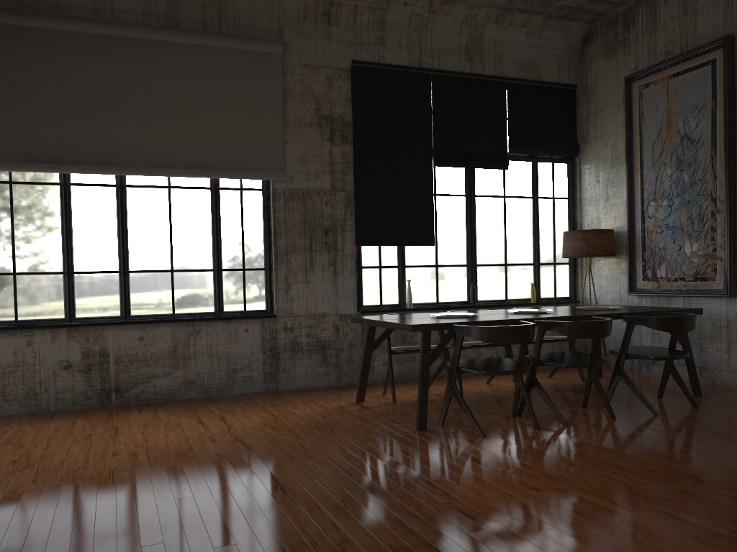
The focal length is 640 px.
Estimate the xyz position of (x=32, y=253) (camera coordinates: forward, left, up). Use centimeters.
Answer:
(734, 386, 50)

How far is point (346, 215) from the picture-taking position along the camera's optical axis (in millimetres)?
8653

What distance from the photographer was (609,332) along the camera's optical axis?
6.13m

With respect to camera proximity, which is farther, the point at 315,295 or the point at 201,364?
the point at 315,295

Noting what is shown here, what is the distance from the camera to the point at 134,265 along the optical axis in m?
7.75

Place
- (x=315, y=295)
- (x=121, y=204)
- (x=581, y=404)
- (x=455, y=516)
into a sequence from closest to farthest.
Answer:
(x=455, y=516)
(x=581, y=404)
(x=121, y=204)
(x=315, y=295)

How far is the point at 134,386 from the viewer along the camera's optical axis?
302 inches

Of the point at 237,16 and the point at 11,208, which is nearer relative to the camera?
the point at 11,208

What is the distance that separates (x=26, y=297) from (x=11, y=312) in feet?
0.76

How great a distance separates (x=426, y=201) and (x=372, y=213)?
2.82 ft

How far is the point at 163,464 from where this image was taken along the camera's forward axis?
16.6 ft

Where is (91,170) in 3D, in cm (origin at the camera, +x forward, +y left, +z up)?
(732, 319, 145)

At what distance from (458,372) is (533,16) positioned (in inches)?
243

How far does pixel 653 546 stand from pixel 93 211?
267 inches

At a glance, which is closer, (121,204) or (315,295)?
(121,204)

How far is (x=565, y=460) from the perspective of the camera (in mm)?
4908

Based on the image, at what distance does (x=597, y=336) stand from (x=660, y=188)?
359 centimetres

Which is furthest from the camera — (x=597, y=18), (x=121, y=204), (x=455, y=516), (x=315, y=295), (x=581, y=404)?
(x=597, y=18)

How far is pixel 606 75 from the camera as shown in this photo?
952 centimetres

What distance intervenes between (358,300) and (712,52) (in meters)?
5.39

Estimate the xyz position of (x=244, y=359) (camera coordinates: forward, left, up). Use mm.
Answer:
(8166, 1589, -810)

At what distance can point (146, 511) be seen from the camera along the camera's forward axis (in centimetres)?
403

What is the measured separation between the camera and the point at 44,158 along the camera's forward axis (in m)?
7.24
